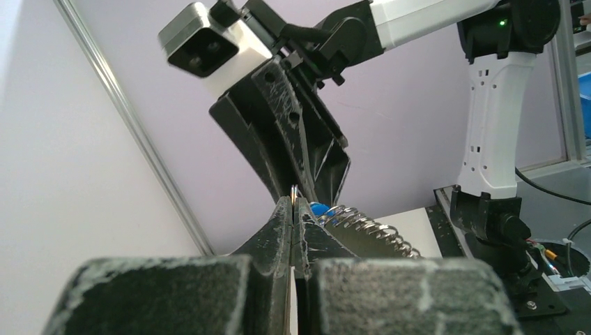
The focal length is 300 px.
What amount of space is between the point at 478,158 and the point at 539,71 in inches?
15.40

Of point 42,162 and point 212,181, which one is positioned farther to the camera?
point 212,181

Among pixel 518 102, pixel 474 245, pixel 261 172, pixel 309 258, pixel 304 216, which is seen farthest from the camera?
pixel 474 245

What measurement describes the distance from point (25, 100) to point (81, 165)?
0.170m

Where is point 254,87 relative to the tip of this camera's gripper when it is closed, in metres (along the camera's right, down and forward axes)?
(-0.030, -0.077, 0.070)

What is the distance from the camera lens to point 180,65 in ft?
0.688

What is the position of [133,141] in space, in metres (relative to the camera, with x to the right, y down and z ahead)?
(-0.476, -0.082, 0.864)

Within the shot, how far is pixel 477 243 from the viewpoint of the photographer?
1.558ft

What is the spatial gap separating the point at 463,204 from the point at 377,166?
0.353m

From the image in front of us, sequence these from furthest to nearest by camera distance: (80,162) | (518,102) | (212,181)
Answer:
(212,181), (80,162), (518,102)

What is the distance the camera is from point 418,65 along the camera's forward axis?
684 mm

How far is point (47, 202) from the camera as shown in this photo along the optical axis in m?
0.612

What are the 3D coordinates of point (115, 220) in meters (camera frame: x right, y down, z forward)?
(-0.455, 0.125, 0.742)

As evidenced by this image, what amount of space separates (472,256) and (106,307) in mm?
613

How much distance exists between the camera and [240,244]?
974 millimetres

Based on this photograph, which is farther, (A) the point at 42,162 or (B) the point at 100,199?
(B) the point at 100,199

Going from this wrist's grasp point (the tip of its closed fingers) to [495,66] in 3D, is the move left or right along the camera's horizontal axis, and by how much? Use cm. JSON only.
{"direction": "right", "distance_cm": 25.2}

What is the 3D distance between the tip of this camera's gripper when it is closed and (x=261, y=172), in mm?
70

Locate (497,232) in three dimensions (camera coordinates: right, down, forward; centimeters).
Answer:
(27.5, 8.6, 41.2)

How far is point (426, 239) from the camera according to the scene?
2.067 feet

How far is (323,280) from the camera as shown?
3.5 centimetres

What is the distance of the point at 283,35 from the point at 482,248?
422mm

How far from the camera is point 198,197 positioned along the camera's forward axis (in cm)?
94.0

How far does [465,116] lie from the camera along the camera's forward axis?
705 mm

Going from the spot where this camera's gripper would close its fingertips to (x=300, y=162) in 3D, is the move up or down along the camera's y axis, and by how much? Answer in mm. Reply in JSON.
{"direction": "up", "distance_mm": 22}

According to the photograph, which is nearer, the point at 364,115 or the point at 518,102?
the point at 518,102

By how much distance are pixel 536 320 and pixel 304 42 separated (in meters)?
0.453
